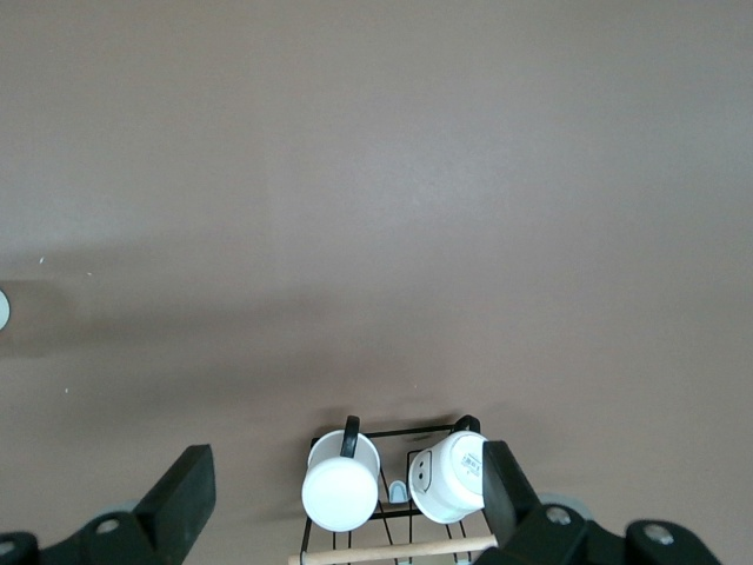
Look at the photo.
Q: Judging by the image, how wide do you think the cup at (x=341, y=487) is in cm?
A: 8.0 centimeters.
